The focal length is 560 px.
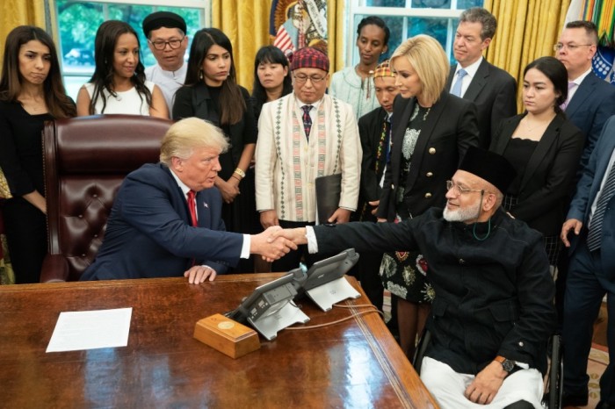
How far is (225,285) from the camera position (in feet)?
6.72

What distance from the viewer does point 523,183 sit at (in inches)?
105

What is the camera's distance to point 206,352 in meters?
1.57

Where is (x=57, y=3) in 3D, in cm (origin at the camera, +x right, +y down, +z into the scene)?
(-193, -156, 431)

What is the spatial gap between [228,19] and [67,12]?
4.25ft

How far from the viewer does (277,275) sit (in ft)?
7.09

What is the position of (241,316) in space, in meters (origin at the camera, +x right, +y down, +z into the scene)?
(-0.20, 0.34, 1.70)

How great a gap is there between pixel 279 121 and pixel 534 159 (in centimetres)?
128

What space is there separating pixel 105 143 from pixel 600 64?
10.9 feet

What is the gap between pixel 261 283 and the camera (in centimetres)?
207

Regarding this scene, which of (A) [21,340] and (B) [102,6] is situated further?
(B) [102,6]

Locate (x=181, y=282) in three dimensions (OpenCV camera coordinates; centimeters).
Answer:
(-47, 29, 207)

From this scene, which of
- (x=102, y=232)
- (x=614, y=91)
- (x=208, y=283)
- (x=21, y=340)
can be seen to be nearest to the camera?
(x=21, y=340)

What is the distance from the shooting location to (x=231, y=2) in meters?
4.23

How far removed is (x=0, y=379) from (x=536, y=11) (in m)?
4.54

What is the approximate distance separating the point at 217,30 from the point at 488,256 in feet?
6.42

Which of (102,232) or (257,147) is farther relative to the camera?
(257,147)

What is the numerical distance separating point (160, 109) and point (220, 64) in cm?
43

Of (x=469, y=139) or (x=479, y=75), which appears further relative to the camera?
(x=479, y=75)

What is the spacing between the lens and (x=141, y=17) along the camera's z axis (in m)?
4.50

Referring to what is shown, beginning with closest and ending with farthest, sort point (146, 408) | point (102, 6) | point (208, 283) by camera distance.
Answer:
point (146, 408), point (208, 283), point (102, 6)

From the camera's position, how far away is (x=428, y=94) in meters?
2.57

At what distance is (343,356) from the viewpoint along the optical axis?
1.58 metres
